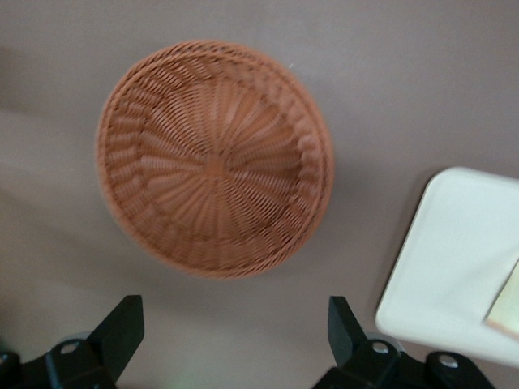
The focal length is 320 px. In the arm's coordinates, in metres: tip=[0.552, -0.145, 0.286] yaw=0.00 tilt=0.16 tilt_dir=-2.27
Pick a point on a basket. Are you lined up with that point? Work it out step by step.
Basket: at (215, 158)
Spot straight below the gripper: (272, 180)
Gap right in the image ≈ -0.076 m
Gap up in the image ≈ 0.029 m
Image right, in the arm's axes = (cos(yaw), sin(yaw)) = (cos(0.00), sin(0.00)) = (1.000, 0.000)
Image up, in the arm's axes = (-sin(yaw), cos(yaw)) = (0.000, 1.000)
Move = gap right * image right + gap up * image up = -0.076 * (1.000, 0.000) + 0.029 * (0.000, 1.000) = (-0.076, 0.029) m
Goal = tip + move = (0.552, -0.145) + (-0.076, 0.029) = (0.476, -0.116) m
Distance to move = sqrt((-0.076)^2 + 0.029^2) = 0.081 m
Lined up (within 0.02 m)? 0.081 >= 0.02, so no
